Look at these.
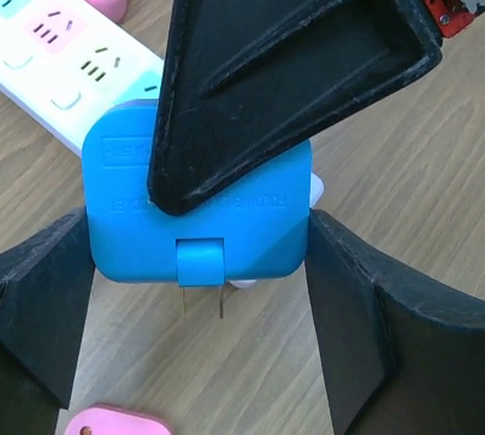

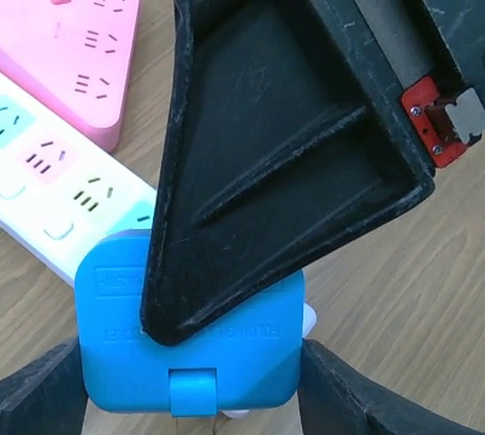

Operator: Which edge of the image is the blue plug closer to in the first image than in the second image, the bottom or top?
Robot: Top
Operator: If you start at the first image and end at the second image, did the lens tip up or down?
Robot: Up
